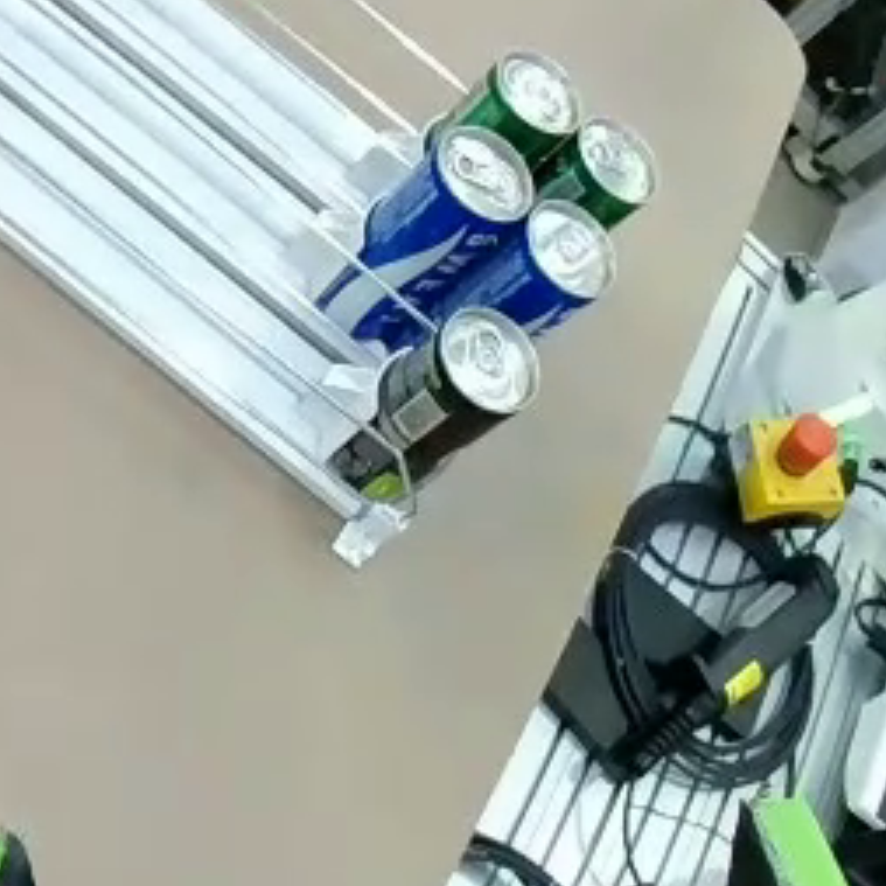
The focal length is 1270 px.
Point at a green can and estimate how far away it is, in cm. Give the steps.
Location: (607, 169)
Edges: (564, 145), (639, 209)
Span in pixels = √((639 − 564)² + (209 − 145)²) = 99 px
Actual span ≈ 4.9 cm
Distance from the camera = focal length × actual span ÷ span in pixels = 1270 × 4.9 ÷ 99 = 62.9 cm
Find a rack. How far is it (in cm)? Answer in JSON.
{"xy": [162, 162], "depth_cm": 65.6}
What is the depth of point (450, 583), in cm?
65.5
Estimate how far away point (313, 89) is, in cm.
72.0
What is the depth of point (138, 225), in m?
0.637
